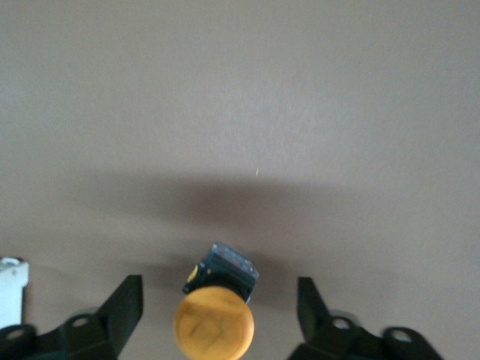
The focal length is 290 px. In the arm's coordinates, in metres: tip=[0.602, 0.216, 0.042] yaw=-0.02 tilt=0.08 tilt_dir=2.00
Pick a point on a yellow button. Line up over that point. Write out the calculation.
Yellow button: pixel (215, 316)
Where the gripper would land: (222, 286)
Offset right in the picture ≈ 0.000 m
Offset up in the picture ≈ -0.001 m
Picture right, in the arm's axes = (cos(yaw), sin(yaw)) = (cos(-0.02), sin(-0.02)) = (1.000, -0.020)
Picture up, in the arm's axes = (-sin(yaw), cos(yaw)) = (0.020, 1.000)
Move = offset right * picture right + offset up * picture up = 0.000 * (1.000, -0.020) + (-0.001) * (0.020, 1.000) = (0.000, -0.001) m
Target = tip + move = (0.602, 0.216) + (0.000, -0.001) = (0.602, 0.215) m
Distance to move = sqrt(0.000^2 + (-0.001)^2) = 0.001 m
Lined up to begin with (within 0.02 m)? 0.001 < 0.02, so yes
